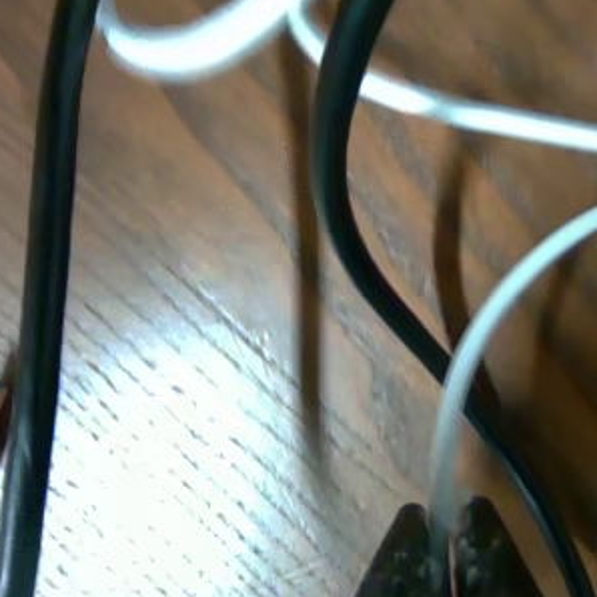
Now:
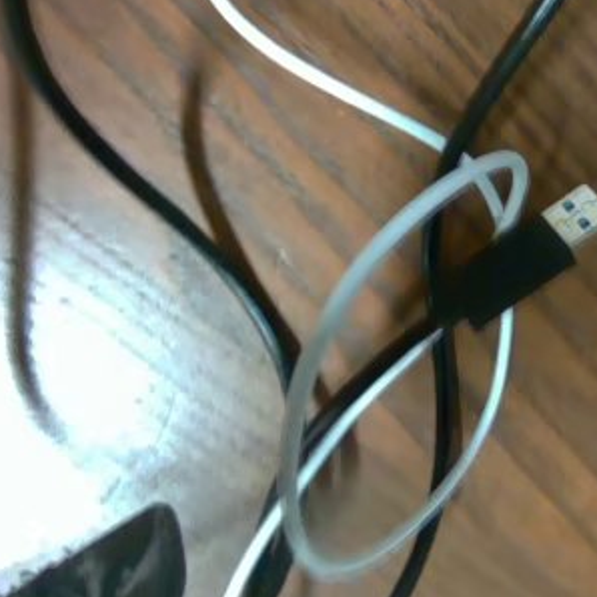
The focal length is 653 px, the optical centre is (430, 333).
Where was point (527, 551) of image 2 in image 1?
out of view
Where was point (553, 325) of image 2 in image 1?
out of view
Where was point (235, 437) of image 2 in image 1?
out of view
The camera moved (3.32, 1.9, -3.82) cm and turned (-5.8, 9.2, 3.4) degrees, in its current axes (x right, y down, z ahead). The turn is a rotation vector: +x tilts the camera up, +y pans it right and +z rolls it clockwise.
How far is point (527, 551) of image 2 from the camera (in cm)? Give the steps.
Same point in image 1: out of view, so can't triangulate
Estimated depth ≈ 18.9 cm
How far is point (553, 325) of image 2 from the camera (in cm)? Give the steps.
Same point in image 1: out of view, so can't triangulate
Estimated depth ≈ 17.5 cm
